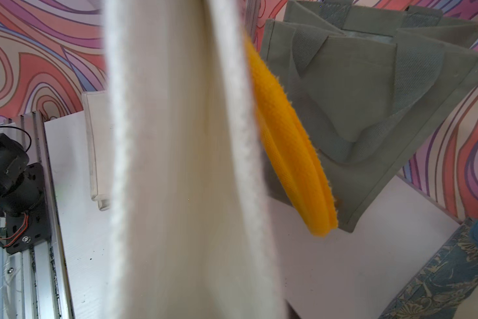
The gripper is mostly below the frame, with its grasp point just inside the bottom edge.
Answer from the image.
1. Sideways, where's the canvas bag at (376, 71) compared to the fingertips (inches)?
8.1 inches to the right
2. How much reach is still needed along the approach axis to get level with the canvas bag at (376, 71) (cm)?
23.9 centimetres
